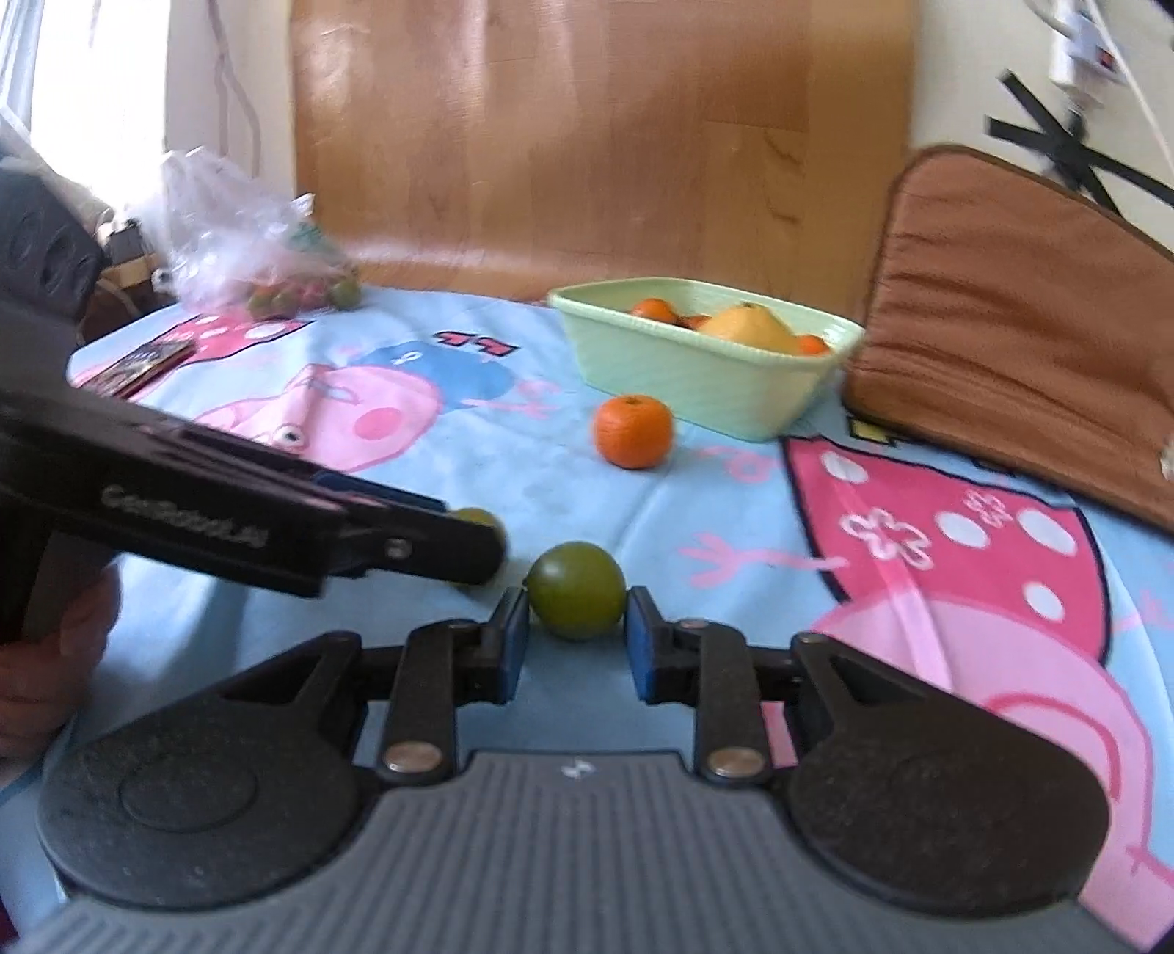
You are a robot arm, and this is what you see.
<question>For the brown padded cushion at (x=1021, y=312) and the tangerine at (x=633, y=425), which is farther from the camera?</question>
<answer>brown padded cushion</answer>
<question>Does a 0.7 inches opening suffice to grasp the tangerine at (x=633, y=425) across its width? (Y/N)</question>
<answer>N</answer>
